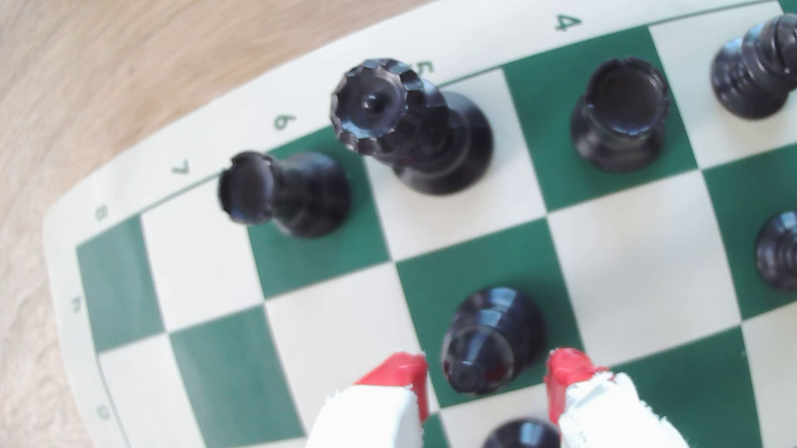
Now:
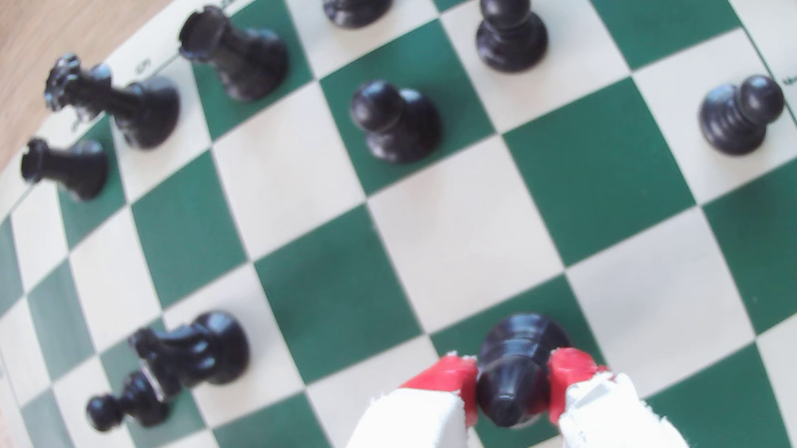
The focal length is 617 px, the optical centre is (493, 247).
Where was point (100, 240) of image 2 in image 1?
[332, 298]
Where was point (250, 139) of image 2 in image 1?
[608, 222]
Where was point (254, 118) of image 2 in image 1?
[615, 195]
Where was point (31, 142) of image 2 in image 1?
[241, 159]
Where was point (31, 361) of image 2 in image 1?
[168, 416]
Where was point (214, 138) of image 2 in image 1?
[552, 207]
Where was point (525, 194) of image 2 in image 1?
out of view
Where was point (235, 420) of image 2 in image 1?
out of view
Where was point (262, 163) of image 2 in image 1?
[623, 256]
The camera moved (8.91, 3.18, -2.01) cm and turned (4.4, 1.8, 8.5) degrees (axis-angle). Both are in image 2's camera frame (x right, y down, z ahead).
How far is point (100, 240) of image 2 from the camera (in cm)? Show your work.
In image 1: (332, 298)
Lens distortion: too large to triangulate
Depth ≈ 16.2 cm
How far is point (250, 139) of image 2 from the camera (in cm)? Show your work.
In image 1: (608, 222)
Lens distortion: too large to triangulate
Depth ≈ 15.8 cm
